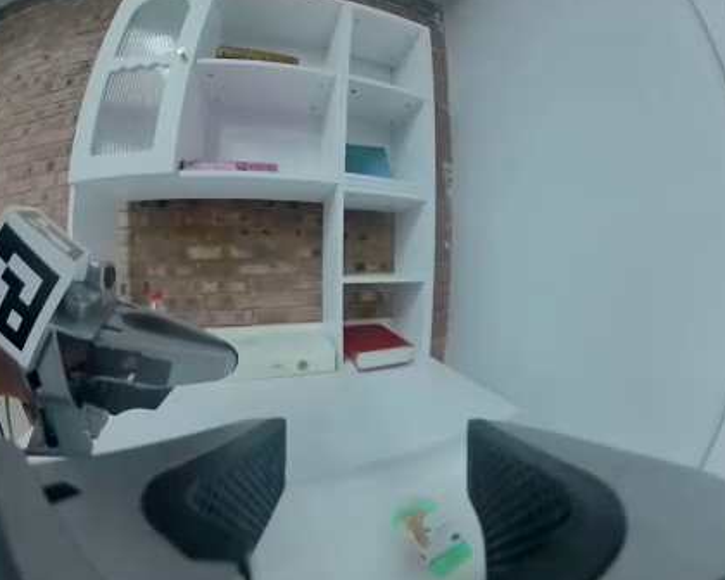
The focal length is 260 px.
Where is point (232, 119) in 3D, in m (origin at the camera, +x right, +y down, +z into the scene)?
(-0.441, -0.575, 0.741)

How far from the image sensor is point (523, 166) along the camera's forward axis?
2.388ft

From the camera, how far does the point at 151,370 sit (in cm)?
14.4

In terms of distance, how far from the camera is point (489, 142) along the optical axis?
859mm

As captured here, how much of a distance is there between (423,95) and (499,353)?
36.33 inches

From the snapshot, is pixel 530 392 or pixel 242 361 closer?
pixel 242 361

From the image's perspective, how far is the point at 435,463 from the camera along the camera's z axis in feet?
1.505

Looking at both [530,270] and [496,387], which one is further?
[496,387]

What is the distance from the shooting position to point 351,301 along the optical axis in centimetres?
102.6

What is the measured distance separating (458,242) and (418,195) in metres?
0.445

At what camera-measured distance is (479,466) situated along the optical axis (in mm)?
73

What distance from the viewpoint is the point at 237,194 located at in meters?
0.739

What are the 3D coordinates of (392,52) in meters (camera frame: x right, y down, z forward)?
(0.111, -0.918, 0.800)

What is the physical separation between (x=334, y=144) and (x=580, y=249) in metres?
0.736

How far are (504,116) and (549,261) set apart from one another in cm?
55.3

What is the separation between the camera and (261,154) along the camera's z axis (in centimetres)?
79.6

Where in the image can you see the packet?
(432, 535)

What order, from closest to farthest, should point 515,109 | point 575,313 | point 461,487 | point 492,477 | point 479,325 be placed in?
point 492,477 < point 461,487 < point 575,313 < point 515,109 < point 479,325
